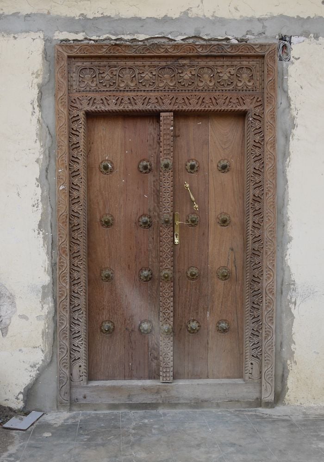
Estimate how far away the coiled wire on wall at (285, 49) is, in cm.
248.2
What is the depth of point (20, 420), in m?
2.320
